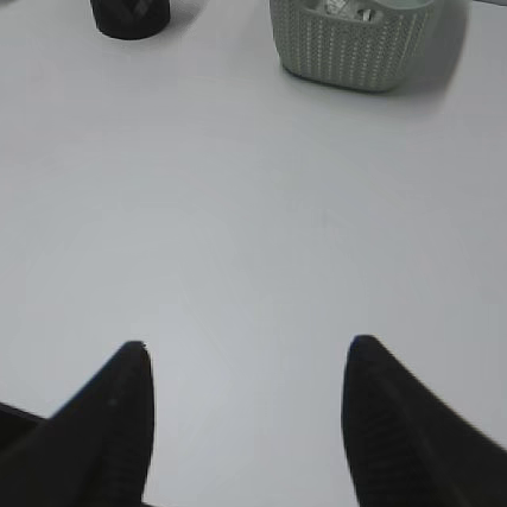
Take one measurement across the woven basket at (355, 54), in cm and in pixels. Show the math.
Actual size ≈ 12.7 cm
Opposite edges: (276, 45), (423, 45)
Apparent size = 423 - 276 = 147 px
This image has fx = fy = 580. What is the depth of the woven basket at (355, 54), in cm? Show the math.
Distance = focal length * actual size / apparent size = 580 * 12.7 / 147 = 50.1 cm
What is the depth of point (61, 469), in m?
0.075
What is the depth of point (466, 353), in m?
0.373
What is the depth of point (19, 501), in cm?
6.8
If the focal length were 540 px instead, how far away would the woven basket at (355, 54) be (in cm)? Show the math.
Distance = focal length * actual size / apparent size = 540 * 12.7 / 147 = 46.7 cm
